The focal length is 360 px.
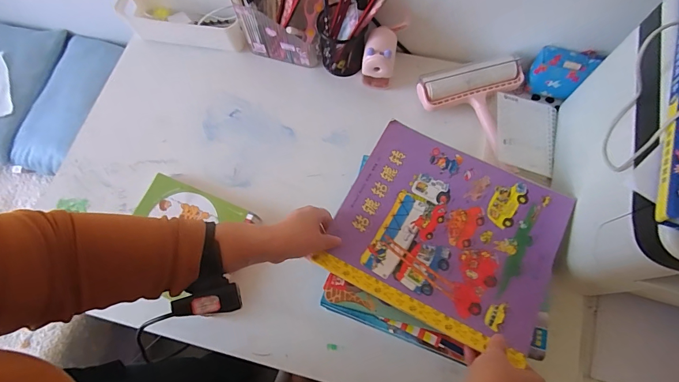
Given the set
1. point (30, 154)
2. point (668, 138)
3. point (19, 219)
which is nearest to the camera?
point (19, 219)

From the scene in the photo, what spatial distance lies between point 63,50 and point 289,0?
0.766 metres

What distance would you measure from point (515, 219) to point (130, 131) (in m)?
0.706

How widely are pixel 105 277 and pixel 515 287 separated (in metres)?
0.465

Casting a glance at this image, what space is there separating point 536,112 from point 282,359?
0.598m

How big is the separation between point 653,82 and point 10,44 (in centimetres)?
140.2

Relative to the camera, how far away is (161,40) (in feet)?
2.452

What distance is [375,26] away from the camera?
2.104 ft

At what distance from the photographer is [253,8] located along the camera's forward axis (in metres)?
0.628

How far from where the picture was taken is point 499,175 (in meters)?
0.529

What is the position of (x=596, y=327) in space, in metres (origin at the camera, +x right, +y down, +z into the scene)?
(0.375, 0.199, 0.528)

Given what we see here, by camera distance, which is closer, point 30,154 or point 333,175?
point 333,175

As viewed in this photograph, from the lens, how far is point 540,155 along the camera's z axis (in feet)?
2.009

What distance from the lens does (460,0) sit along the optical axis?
61.7 cm

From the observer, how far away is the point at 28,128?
91.0 cm

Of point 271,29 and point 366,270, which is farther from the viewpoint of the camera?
point 271,29

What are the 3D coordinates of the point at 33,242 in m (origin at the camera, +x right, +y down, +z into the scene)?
(-0.258, 0.044, 0.305)

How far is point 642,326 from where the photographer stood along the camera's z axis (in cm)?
52.5

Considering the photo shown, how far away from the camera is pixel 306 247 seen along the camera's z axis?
0.442 meters

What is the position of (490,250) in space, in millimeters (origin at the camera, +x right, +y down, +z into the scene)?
(204, 80, 488)

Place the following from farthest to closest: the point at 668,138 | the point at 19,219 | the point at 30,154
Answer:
the point at 30,154
the point at 668,138
the point at 19,219

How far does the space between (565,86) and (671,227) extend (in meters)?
0.378

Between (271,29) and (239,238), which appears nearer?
(239,238)
